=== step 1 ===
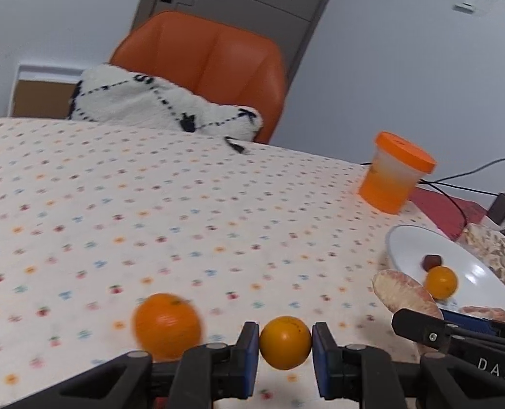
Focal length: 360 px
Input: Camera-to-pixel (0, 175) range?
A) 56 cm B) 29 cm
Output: B)
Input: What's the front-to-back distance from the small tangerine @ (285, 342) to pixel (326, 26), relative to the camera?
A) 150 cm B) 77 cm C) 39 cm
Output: A)
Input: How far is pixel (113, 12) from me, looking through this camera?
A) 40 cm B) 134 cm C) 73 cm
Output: B)
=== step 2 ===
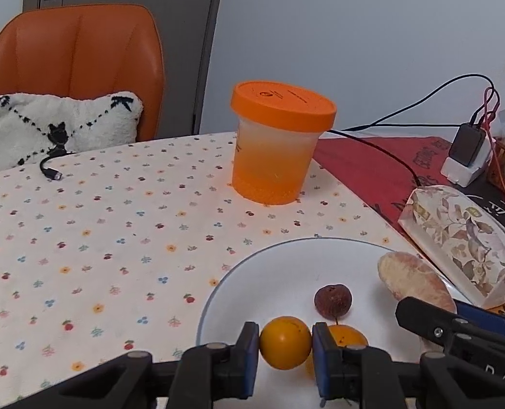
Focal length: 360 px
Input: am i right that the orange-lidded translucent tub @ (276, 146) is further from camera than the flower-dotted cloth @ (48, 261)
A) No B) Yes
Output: B)
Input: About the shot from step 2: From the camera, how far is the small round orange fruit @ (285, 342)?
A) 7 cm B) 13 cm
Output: B)
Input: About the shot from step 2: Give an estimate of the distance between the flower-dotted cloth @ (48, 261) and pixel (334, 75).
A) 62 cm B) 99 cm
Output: B)
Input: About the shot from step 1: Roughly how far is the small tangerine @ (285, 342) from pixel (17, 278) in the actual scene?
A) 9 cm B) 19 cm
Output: B)
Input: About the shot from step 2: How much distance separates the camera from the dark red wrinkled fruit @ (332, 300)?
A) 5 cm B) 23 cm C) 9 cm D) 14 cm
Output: B)
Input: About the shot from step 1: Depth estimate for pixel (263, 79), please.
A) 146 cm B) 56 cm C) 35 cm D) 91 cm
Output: D)
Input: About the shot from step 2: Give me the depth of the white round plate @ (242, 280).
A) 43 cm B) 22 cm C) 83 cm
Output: B)
